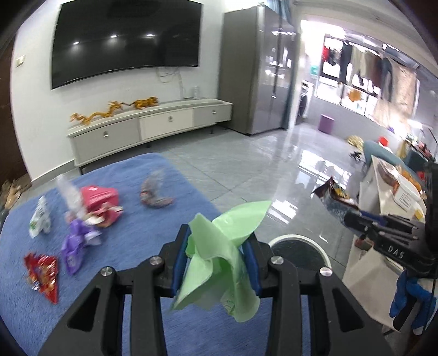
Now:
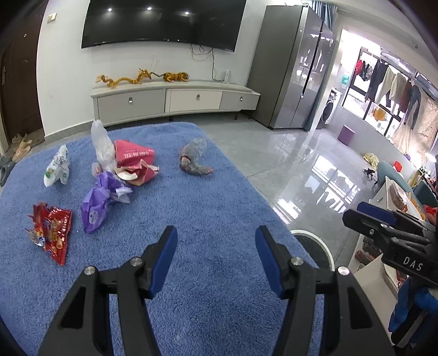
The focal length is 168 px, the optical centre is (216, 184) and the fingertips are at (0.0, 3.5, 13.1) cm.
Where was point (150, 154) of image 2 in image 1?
[114, 194]
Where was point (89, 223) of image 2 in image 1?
[69, 266]
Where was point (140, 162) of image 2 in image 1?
[103, 205]
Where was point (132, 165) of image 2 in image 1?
[98, 209]
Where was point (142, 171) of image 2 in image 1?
[107, 213]
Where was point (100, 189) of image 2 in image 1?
[72, 236]
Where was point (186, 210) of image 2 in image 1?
[150, 244]
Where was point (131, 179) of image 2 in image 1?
[98, 222]
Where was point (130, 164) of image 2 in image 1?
[97, 208]
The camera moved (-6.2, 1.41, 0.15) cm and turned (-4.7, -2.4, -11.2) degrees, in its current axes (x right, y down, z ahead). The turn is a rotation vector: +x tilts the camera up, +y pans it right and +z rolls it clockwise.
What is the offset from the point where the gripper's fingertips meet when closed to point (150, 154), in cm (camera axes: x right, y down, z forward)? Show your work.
In image 1: (114, 194)
Lens distortion: too large to triangulate
Depth by eye ≈ 27.8 cm
Right of the camera ≈ -11.7 cm
Down from the camera ≈ -5.4 cm
Offset = (right, down, depth) − fingertips = (-11.7, -5.4, 27.8) − (0.0, 3.5, 13.1) = (-11.7, -8.9, 14.7) cm
Between the fingers? no
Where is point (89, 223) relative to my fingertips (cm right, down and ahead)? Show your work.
In image 1: (69, 266)
Lens distortion: too large to triangulate
Depth by eye ≈ 16.9 cm
Right of the camera ≈ -16.7 cm
Down from the camera ≈ 5.0 cm
Offset = (right, down, depth) − fingertips = (-16.7, 5.0, 16.9) − (0.0, 3.5, 13.1) = (-16.7, 1.5, 3.8) cm
Between the fingers? no
